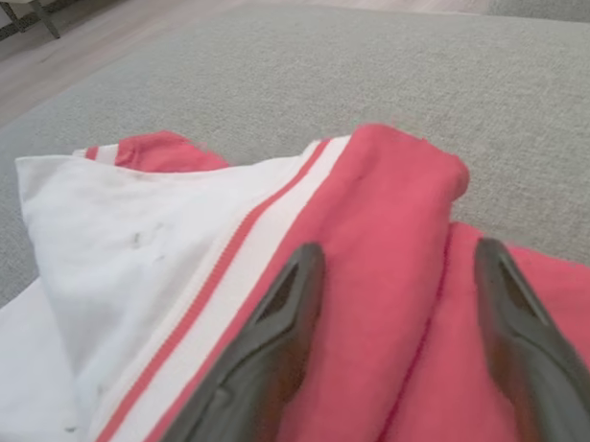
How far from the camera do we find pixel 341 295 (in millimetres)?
102

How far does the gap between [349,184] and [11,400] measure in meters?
0.111

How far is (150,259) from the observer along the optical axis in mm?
132

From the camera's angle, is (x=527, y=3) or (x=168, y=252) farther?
(x=527, y=3)

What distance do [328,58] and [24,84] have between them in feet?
5.380

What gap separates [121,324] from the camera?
0.125m

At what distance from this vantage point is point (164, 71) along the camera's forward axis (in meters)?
0.370

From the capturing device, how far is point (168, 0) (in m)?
1.888

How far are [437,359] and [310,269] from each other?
32 millimetres

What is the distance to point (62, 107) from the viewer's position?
388mm

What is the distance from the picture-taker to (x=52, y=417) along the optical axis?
5.42 inches

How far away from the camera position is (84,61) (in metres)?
1.650

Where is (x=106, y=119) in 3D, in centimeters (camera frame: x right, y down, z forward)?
(-12.0, -6.6, 33.7)

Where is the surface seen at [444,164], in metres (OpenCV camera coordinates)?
(0.041, -0.016, 0.126)

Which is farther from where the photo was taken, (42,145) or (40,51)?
(40,51)

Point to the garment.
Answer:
[372,209]

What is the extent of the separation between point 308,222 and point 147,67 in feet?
1.047

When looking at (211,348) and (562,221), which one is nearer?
(211,348)
